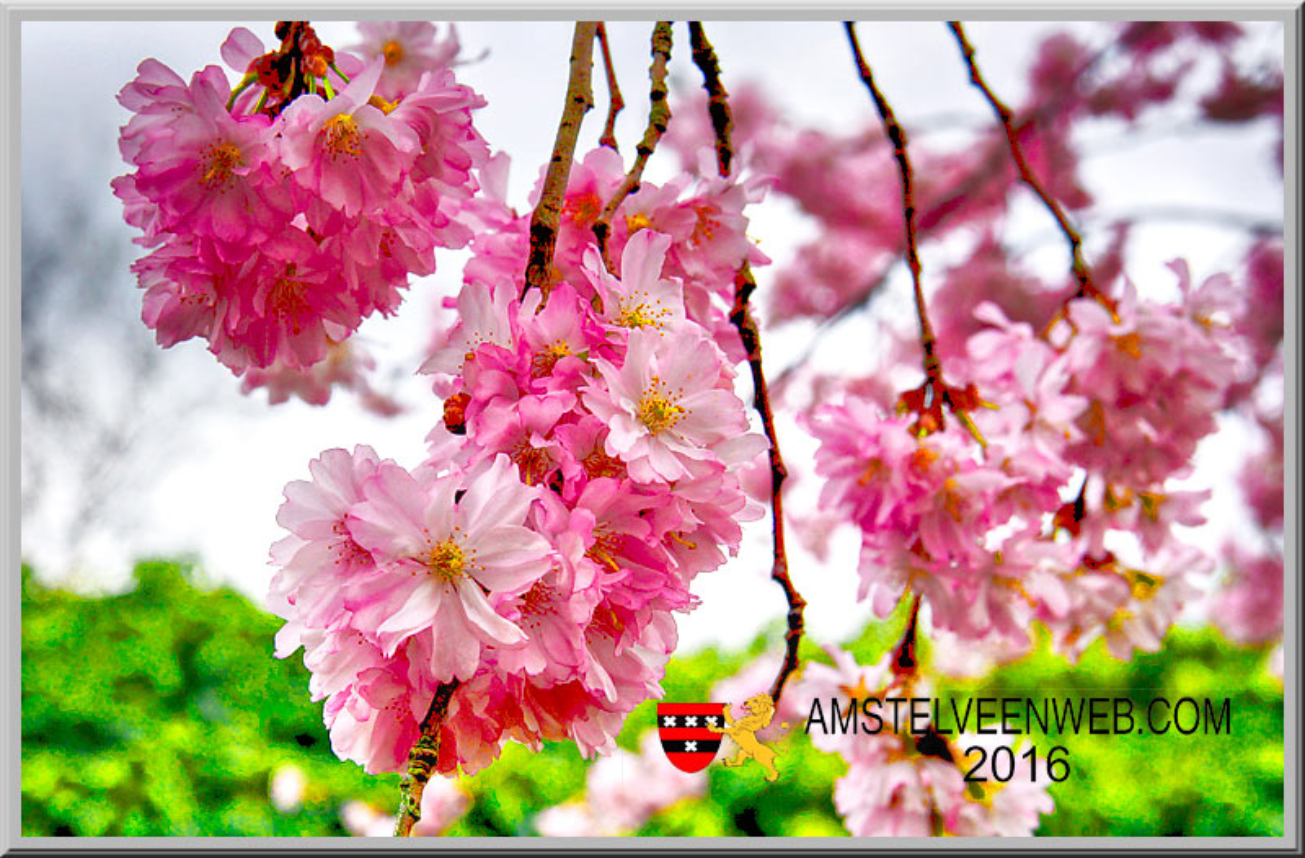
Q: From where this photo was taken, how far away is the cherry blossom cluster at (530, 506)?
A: around 0.285 meters
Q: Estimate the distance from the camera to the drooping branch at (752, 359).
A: around 0.374 meters
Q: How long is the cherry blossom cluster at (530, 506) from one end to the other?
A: around 0.122 meters
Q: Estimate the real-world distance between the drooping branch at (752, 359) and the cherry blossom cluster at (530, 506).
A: around 0.104 meters
